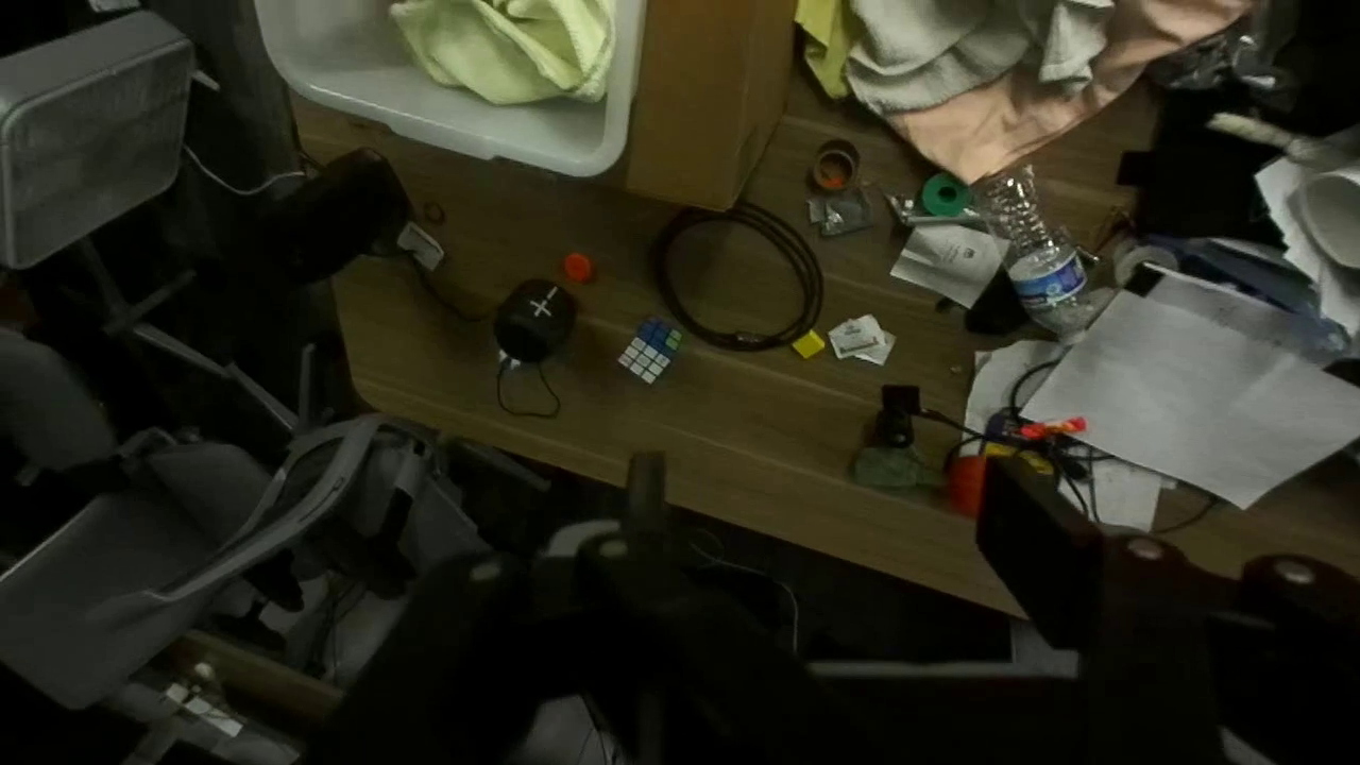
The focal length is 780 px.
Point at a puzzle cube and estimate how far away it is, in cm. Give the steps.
Pixel: (650, 350)
Endpoints: (634, 374), (669, 325)
Size in pixels = √((669 − 634)² + (374 − 325)²) = 60 px
True size ≈ 8.1 cm
Depth = focal length × true size ÷ size in pixels = 780 × 8.1 ÷ 60 = 105.3 cm
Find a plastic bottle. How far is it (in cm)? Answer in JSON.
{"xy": [1047, 277], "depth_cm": 78.2}
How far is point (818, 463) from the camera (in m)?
1.123
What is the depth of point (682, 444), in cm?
118.1
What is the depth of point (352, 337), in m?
1.259
